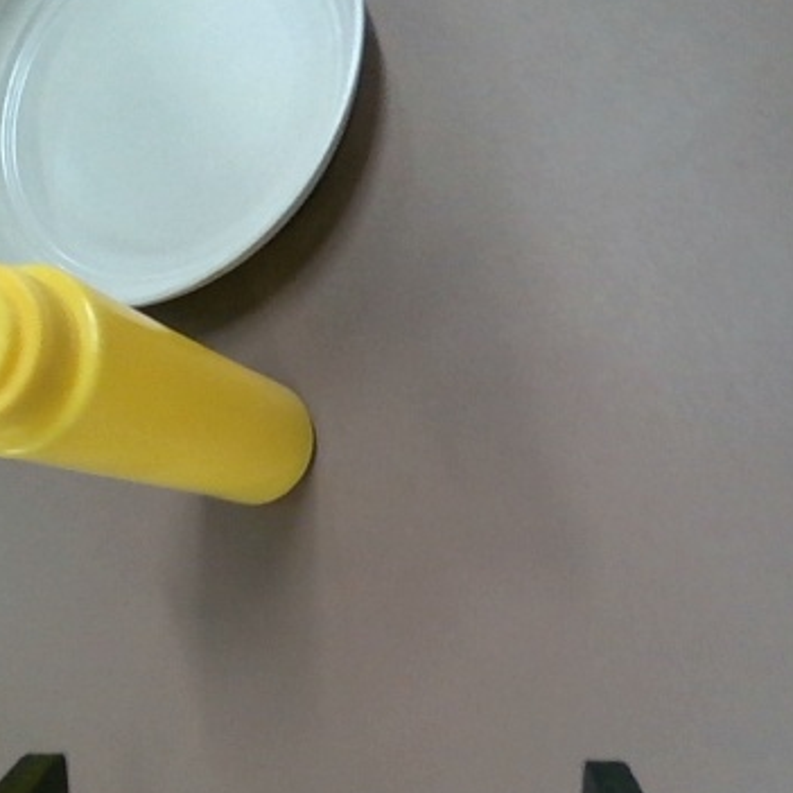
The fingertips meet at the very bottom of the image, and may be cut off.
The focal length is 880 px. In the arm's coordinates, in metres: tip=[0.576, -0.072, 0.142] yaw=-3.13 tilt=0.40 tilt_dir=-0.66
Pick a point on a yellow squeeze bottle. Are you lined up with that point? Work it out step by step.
Yellow squeeze bottle: at (48, 373)
Where the gripper would land: (492, 683)
Error right in the picture: about -0.069 m
Error up in the picture: about 0.084 m
Picture right, in the arm's axes = (cos(yaw), sin(yaw)) = (cos(-3.13), sin(-3.13)) = (-1.000, -0.012)
Picture up, in the arm's axes = (-sin(yaw), cos(yaw)) = (0.012, -1.000)
Move = error right * picture right + error up * picture up = -0.069 * (-1.000, -0.012) + 0.084 * (0.012, -1.000) = (0.070, -0.083) m
Target = tip + move = (0.576, -0.072) + (0.070, -0.083) = (0.646, -0.155) m
Length of the move = sqrt(0.070^2 + (-0.083)^2) = 0.109 m
Lined up (within 0.02 m)? 0.109 >= 0.02, so no
